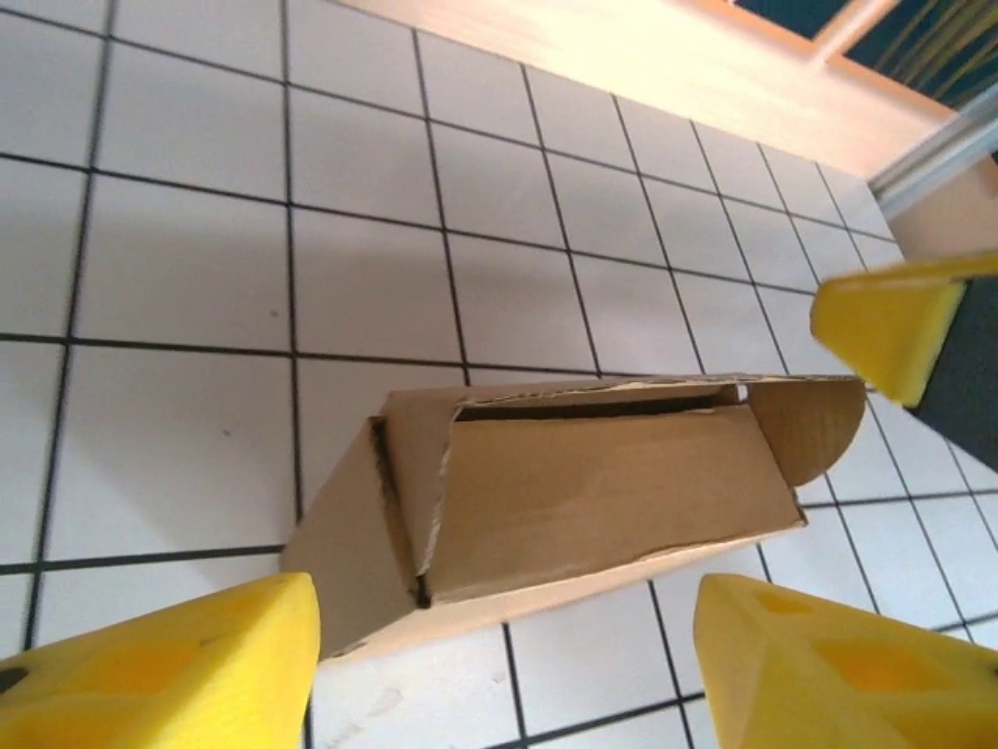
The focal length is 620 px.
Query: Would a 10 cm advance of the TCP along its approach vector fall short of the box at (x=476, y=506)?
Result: Nope.
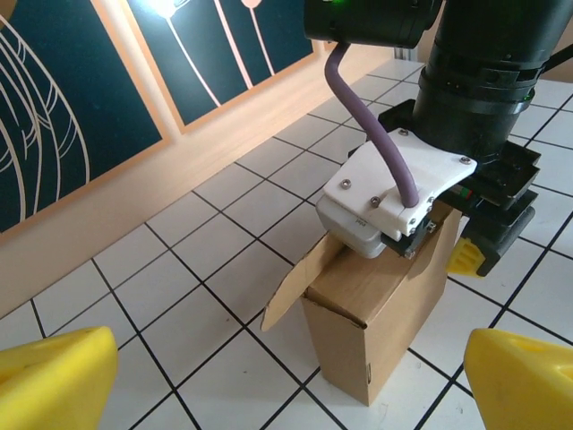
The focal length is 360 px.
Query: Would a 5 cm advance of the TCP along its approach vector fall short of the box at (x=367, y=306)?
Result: Yep.
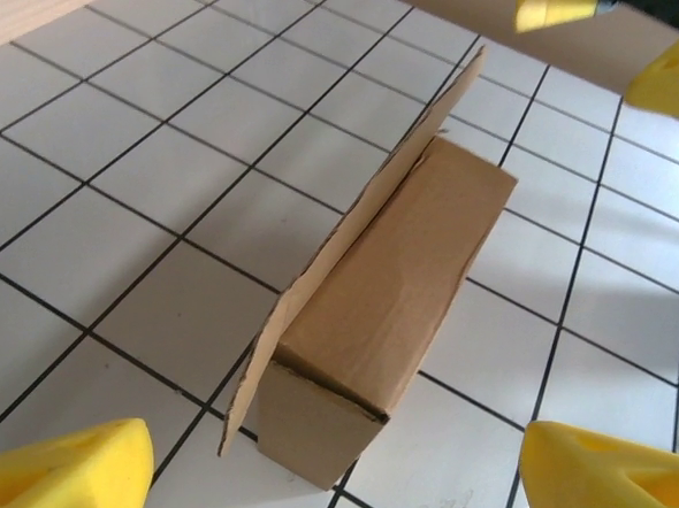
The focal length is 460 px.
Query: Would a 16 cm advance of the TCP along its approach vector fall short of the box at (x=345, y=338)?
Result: Nope.
